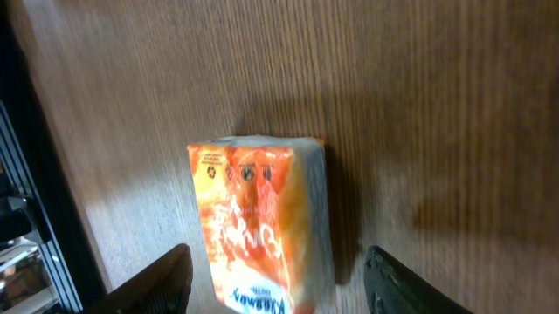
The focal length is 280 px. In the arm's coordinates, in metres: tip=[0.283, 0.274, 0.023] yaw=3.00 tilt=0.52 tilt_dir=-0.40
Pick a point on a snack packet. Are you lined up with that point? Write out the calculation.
Snack packet: pixel (258, 174)
Where the gripper would land: (277, 258)
Error right in the picture ≈ -0.008 m
Error up in the picture ≈ 0.028 m
Picture right, in the arm's axes = (cos(yaw), sin(yaw)) = (cos(3.00), sin(3.00)) = (-0.990, 0.141)
Picture up, in the arm's axes = (-sin(yaw), cos(yaw)) = (-0.141, -0.990)
Move = error right × picture right + error up × picture up = -0.008 × (-0.990, 0.141) + 0.028 × (-0.141, -0.990) = (0.004, -0.029) m
Target = tip + move = (0.283, 0.274) + (0.004, -0.029) = (0.287, 0.245) m
Distance to move = √(0.004² + (-0.029)²) = 0.029 m
Lined up (within 0.02 m)? 0.029 ≥ 0.02, so no
